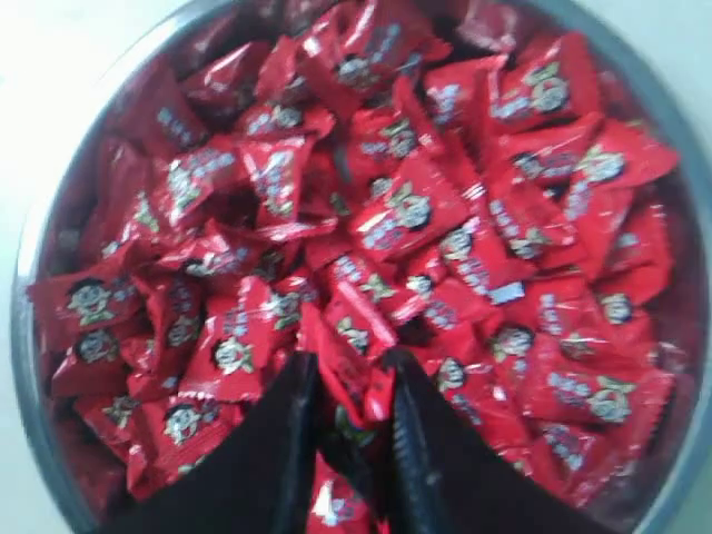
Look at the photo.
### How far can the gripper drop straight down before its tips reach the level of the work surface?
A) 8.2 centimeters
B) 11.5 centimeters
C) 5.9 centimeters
A

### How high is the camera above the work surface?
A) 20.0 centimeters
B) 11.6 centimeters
A

